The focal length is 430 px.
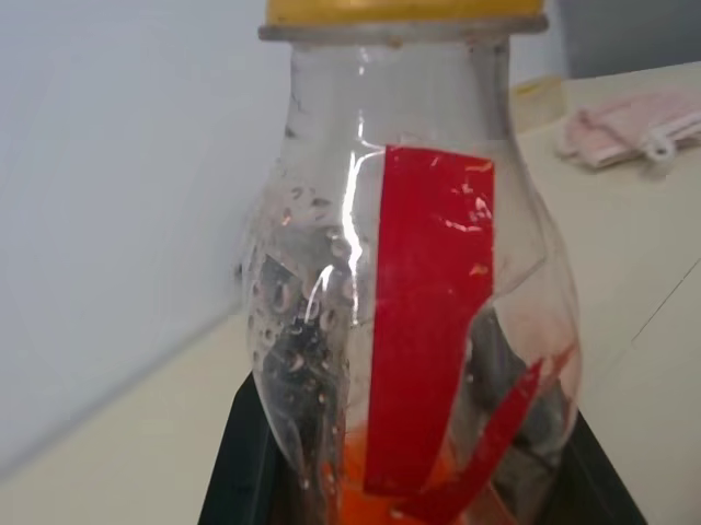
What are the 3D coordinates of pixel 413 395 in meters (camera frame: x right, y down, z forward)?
(0.010, 0.021, 0.069)

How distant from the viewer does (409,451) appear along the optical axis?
6.7cm

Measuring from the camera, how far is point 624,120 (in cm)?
52.2

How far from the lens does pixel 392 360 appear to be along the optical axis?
2.78 inches

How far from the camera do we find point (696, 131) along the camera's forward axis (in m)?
0.472

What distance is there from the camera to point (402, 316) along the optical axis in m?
0.072

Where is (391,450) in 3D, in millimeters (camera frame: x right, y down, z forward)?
(6, 29, 66)

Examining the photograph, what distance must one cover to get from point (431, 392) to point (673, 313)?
12.33 inches

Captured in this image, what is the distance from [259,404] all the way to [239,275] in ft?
1.644

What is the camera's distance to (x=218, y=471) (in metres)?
0.061

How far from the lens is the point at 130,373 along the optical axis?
0.504 m

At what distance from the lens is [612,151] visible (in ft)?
1.611

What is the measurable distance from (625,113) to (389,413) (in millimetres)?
619

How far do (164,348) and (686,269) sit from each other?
1.736 feet

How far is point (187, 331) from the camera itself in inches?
20.99

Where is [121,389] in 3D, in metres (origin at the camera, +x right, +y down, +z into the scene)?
(-0.268, 0.147, 0.500)

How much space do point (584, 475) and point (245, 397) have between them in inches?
2.14
